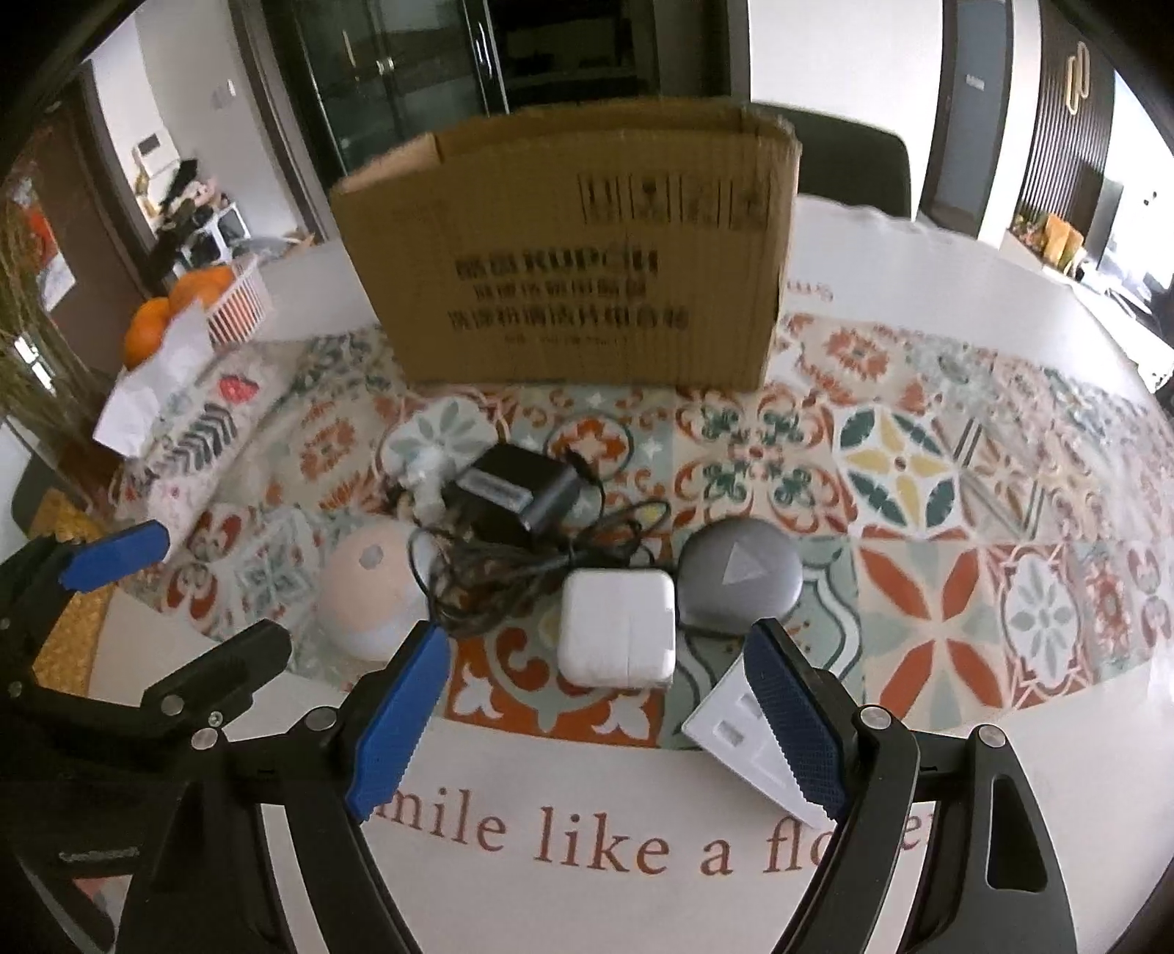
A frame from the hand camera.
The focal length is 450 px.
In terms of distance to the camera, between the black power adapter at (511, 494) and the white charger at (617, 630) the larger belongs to the black power adapter.
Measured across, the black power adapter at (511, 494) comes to 2.0 inches.
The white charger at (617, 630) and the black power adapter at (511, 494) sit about 2.9 inches from each other.
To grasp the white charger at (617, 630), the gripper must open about 1.7 inches.
